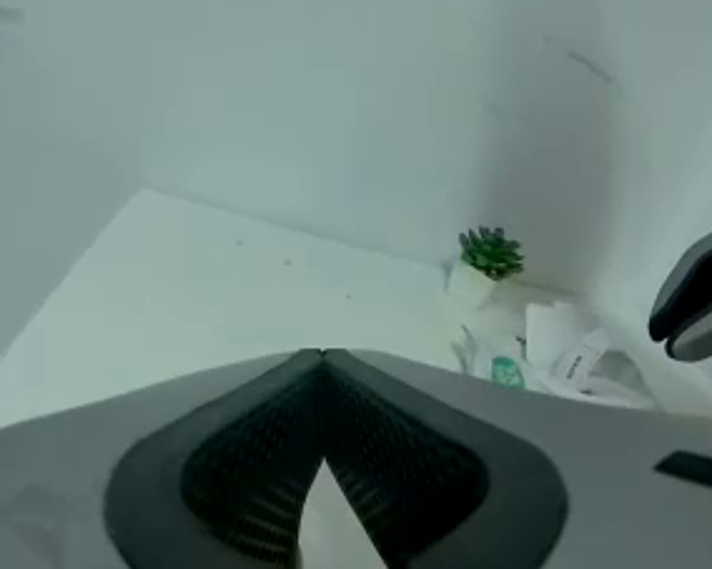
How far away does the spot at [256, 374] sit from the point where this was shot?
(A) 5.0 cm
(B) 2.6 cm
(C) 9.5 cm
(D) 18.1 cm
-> C
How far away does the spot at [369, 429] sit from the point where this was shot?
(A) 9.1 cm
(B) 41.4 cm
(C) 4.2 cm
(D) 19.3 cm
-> A
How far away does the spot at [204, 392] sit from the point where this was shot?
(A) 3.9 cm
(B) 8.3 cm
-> B
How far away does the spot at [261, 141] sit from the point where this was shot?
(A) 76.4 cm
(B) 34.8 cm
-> B
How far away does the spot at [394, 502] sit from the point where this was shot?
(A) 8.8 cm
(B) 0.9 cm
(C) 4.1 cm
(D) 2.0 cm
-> A
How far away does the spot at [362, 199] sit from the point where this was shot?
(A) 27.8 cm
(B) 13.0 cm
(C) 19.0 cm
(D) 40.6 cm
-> D
